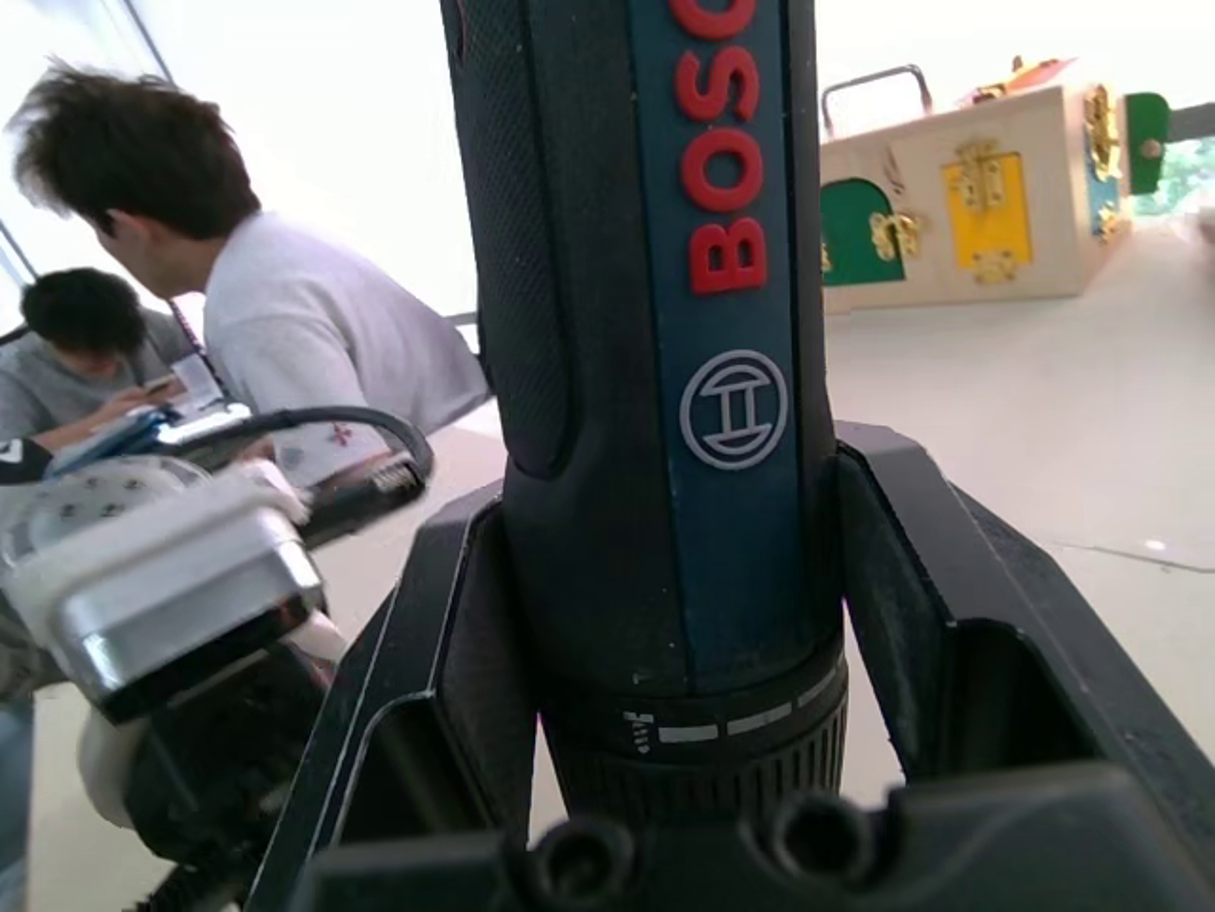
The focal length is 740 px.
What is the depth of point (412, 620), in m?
0.068
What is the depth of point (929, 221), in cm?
51.1
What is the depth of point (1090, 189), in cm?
47.6
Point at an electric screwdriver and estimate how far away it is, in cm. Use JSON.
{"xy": [638, 133], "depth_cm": 6.1}
